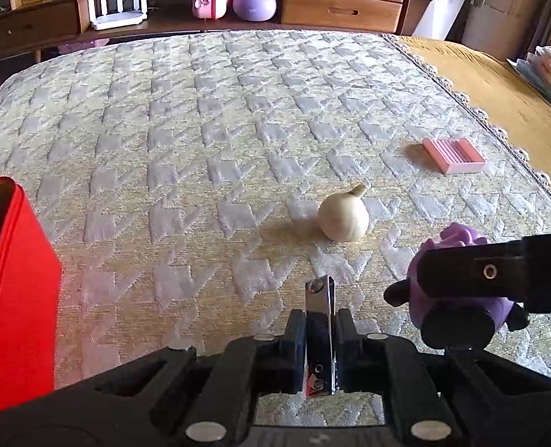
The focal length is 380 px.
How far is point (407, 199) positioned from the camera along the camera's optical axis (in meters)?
0.254

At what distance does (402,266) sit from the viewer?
21.3 centimetres

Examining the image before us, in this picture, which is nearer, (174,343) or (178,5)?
(174,343)

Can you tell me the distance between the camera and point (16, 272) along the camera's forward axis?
139mm

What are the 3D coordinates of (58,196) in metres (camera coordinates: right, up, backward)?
(-0.153, 0.019, -0.238)

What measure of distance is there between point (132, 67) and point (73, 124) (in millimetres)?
103

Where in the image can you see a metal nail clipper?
[320,322]

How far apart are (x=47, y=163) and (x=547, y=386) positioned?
321 mm

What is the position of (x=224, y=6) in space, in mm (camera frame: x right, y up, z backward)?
(-226, 863, -1354)

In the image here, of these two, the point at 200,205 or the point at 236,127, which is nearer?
the point at 200,205

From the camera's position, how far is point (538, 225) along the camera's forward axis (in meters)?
0.244

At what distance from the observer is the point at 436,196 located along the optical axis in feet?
0.846

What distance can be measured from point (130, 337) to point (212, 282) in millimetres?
53

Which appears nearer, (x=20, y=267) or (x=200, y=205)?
(x=20, y=267)

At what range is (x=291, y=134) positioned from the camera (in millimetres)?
298

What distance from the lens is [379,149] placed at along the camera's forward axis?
29.2 centimetres

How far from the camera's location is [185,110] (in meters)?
0.314

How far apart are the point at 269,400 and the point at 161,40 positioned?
16.27 inches
